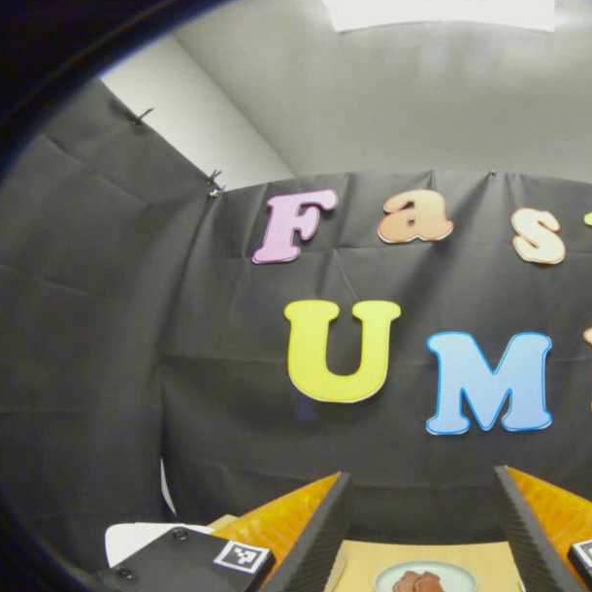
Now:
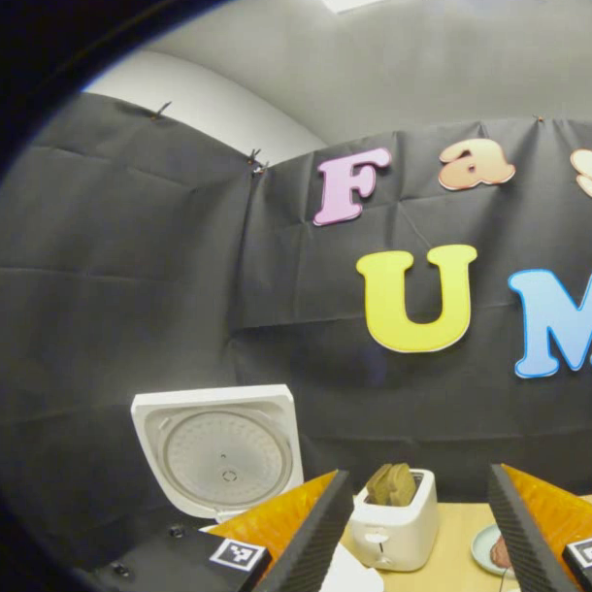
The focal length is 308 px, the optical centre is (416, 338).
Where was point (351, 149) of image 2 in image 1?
[302, 187]
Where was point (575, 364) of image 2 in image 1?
[486, 424]
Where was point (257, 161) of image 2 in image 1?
[215, 183]
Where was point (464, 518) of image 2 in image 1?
[371, 555]
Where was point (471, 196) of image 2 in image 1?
[405, 251]
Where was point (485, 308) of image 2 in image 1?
[403, 365]
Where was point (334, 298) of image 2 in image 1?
[260, 339]
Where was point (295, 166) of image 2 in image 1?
[248, 195]
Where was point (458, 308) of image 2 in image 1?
[376, 364]
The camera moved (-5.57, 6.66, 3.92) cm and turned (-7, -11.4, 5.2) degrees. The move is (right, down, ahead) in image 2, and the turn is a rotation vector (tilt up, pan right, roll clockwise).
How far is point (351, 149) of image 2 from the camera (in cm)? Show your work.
Match in image 1: (302, 187)
Lens distortion: too large to triangulate
Depth ≈ 98.5 cm
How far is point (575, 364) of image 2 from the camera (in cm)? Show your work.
Match in image 1: (486, 424)
Lens distortion: too large to triangulate
Depth ≈ 73.9 cm
